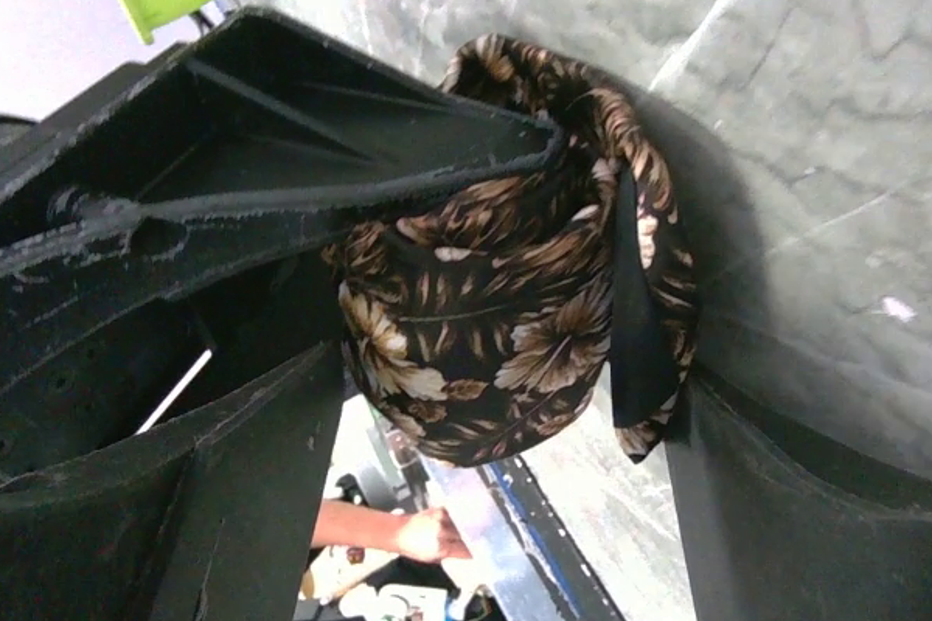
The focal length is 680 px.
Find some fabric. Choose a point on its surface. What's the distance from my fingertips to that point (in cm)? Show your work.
Where the fingertips would meet: at (497, 362), depth ≈ 14.9 cm
Fabric: at (522, 287), depth ≈ 12.4 cm
Ahead = object depth − fingertip depth = 12.4 − 14.9 = -2.5 cm
Right of the fingertips ≈ 0.6 cm
Down from the fingertips ≈ -1.7 cm
Distance = √(ahead² + right² + down²) = √((-2.5)² + 0.6² + (-1.7)²) = 3.1 cm
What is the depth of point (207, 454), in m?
0.09
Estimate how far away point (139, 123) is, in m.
0.13
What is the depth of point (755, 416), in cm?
10.1
